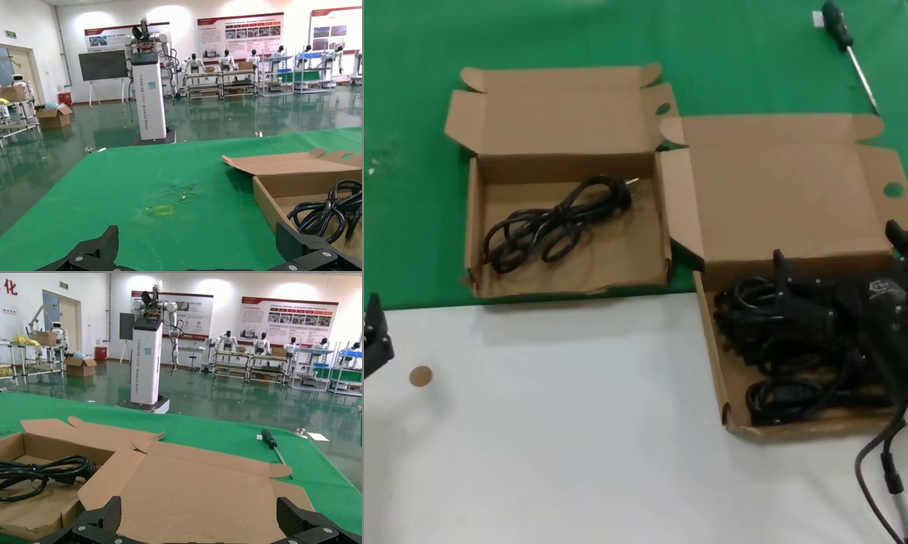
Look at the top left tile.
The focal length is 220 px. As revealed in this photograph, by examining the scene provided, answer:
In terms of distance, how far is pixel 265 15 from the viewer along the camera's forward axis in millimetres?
6151

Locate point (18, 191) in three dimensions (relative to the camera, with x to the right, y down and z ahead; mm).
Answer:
(-1714, 613, 2343)

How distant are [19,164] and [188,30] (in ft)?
17.453

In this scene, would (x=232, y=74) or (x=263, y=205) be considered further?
(x=232, y=74)

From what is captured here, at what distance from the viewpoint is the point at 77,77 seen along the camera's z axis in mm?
6729

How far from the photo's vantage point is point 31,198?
2.218 meters

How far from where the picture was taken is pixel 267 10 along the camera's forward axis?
6.137 meters

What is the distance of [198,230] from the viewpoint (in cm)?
43.3

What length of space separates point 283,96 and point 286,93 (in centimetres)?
24.8

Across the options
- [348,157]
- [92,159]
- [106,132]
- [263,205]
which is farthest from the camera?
[106,132]

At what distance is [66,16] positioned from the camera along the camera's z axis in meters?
6.313

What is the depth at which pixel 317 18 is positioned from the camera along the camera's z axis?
19.953 ft

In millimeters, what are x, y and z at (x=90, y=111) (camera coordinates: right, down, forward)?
(-2335, -615, 5792)

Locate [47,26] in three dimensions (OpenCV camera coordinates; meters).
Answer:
(-3.664, -3.016, 6.106)

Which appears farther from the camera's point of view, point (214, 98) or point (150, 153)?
point (214, 98)

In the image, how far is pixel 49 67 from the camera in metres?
6.178

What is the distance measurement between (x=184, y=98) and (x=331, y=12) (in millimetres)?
4676

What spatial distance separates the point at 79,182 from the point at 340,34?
25.614 feet

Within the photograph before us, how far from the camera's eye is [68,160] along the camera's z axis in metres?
2.996

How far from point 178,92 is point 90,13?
339.9 cm

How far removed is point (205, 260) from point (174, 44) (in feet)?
21.851

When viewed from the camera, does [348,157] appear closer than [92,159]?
Yes

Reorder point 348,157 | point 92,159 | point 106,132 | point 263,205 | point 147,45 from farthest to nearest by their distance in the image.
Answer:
point 106,132 > point 147,45 > point 92,159 > point 348,157 > point 263,205
